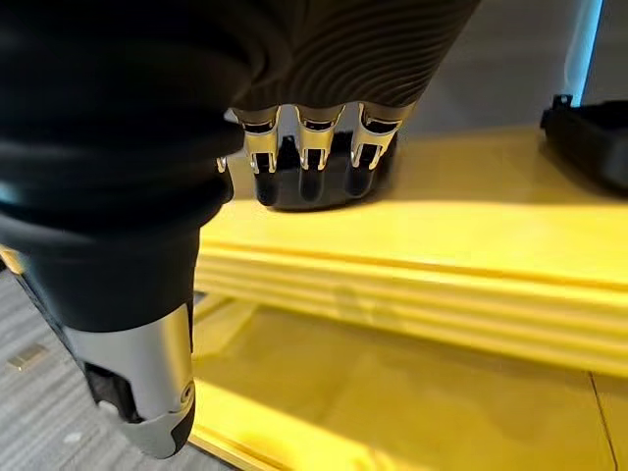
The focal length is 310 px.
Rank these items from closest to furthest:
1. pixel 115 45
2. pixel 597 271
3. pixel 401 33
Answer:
pixel 115 45 → pixel 401 33 → pixel 597 271

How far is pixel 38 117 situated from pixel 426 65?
3.29 inches

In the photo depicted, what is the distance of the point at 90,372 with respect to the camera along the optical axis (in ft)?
0.242

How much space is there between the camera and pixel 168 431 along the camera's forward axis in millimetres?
86

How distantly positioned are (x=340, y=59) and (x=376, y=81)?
0.048 feet

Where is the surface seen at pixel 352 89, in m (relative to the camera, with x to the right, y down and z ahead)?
(0.015, -0.045, 0.086)

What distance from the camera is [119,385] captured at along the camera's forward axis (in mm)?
75

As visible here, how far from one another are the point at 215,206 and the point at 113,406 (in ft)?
0.187

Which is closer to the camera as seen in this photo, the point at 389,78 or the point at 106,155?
the point at 106,155

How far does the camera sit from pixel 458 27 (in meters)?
0.070

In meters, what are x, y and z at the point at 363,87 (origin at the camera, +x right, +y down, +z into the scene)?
(0.018, -0.045, 0.086)

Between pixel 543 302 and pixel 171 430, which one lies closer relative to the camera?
pixel 171 430

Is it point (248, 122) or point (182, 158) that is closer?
point (182, 158)

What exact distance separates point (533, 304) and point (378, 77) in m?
0.124

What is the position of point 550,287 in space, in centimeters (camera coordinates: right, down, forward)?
(11.2, 1.7, 13.8)

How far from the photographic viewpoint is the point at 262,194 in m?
0.197

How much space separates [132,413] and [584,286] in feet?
0.580

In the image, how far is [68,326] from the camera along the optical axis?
0.065m

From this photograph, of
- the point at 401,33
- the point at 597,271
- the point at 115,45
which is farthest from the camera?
the point at 597,271

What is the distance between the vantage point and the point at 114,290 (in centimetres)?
6.1

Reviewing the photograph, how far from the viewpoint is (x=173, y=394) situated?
8.3cm

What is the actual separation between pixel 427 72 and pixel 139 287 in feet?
0.295

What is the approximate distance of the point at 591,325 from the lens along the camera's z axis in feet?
0.431
